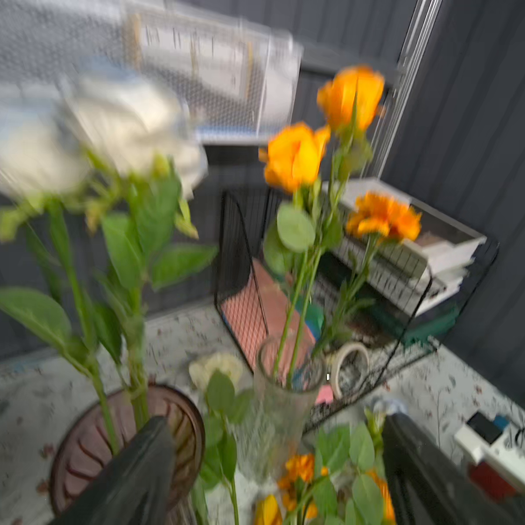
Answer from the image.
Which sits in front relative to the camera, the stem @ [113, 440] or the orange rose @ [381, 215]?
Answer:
the stem
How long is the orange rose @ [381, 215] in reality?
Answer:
approx. 0.065 meters
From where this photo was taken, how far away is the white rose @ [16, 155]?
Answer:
approx. 0.167 meters
